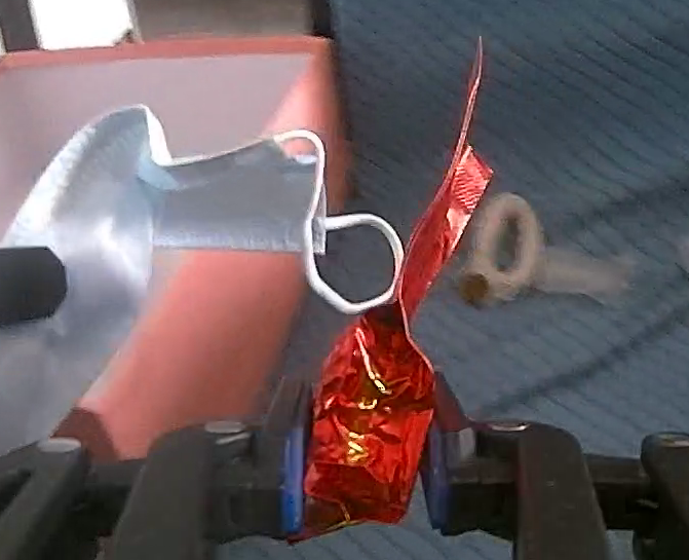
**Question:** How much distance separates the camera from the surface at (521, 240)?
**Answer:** 19.4 inches.

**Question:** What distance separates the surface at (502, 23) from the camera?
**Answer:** 18.7 inches.

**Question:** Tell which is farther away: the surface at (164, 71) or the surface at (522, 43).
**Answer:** The surface at (164, 71).

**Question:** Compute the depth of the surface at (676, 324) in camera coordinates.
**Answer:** 17.0 inches.

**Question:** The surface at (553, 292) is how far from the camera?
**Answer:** 18.4 inches.

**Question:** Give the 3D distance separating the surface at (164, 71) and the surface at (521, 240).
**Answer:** 11.7 inches.

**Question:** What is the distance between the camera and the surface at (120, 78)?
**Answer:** 22.7 inches.

